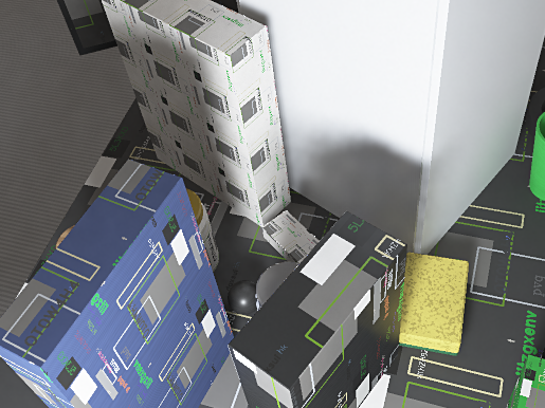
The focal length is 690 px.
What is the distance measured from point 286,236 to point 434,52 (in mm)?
335

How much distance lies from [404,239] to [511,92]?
0.666 feet

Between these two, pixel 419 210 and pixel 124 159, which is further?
pixel 124 159

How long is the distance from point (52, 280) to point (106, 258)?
0.139 ft

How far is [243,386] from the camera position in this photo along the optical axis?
2.004 ft

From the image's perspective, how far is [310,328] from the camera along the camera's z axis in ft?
1.811

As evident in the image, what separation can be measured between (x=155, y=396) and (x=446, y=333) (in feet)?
1.034

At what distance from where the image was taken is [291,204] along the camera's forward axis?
0.906 meters

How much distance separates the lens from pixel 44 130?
6.946 feet

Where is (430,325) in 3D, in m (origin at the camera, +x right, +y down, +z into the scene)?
(0.170, 0.131, 0.751)

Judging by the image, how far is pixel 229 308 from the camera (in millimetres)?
821

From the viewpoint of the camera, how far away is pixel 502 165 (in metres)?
0.901

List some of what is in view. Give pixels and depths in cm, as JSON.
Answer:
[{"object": "box", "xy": [202, 89], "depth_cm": 74.5}]

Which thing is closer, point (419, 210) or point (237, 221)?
point (419, 210)

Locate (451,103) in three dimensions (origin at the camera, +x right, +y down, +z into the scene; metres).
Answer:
(0.167, -0.094, 0.648)

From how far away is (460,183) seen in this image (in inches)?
31.46

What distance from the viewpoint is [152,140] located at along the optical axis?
3.104 ft
